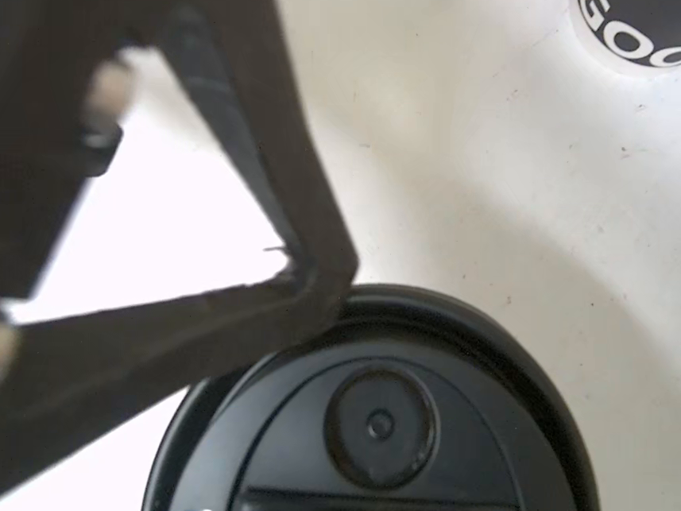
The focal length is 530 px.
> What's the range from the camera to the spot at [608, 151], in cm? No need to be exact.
approximately 22 cm
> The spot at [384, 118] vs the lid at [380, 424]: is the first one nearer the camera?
no
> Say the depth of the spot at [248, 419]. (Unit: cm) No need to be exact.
approximately 9 cm
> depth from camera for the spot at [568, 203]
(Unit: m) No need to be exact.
approximately 0.22 m
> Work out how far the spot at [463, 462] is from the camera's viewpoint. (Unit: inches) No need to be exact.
approximately 3 in
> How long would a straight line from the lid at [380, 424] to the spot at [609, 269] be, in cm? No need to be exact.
approximately 16 cm
